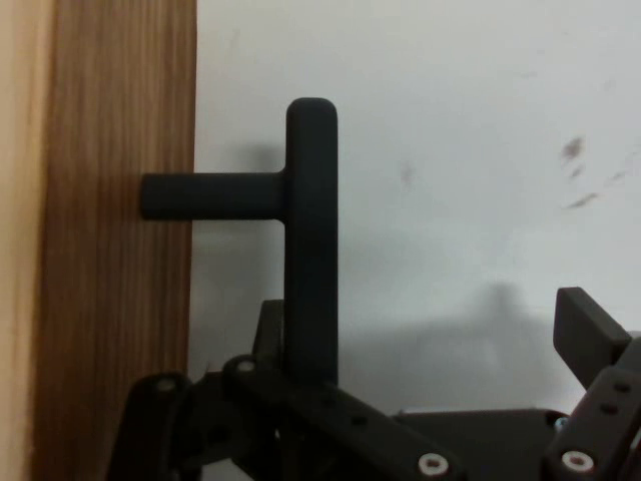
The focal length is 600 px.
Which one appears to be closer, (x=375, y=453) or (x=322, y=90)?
(x=375, y=453)

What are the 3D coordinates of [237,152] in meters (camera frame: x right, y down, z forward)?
(-0.033, -0.034, 0.239)

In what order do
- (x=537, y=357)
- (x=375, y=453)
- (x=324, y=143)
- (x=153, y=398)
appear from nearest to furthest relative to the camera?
(x=375, y=453), (x=153, y=398), (x=324, y=143), (x=537, y=357)

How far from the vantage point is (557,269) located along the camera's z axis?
0.723ft

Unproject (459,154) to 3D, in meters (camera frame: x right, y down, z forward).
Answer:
(0.052, -0.032, 0.230)

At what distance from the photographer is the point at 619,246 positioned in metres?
0.219

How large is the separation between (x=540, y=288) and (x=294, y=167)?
114mm

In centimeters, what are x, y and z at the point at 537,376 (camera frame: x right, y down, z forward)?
(7.7, 4.8, 21.6)

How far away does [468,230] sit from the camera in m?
0.226

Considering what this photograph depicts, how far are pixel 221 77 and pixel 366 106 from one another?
5.9cm

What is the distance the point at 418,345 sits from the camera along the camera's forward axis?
0.727 feet

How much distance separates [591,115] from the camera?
22.6 cm

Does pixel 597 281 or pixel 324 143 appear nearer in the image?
pixel 324 143

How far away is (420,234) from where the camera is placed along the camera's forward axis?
0.227 m

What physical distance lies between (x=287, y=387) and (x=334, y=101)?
14.3 centimetres

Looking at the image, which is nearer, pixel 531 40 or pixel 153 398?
pixel 153 398

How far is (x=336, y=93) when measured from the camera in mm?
238

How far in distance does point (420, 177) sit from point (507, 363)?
0.245 feet

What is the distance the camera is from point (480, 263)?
0.224 meters

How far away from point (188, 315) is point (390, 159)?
0.318ft

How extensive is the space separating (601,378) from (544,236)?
4.41 inches

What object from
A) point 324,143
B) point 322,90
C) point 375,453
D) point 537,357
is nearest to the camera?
point 375,453

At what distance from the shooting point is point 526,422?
0.371ft
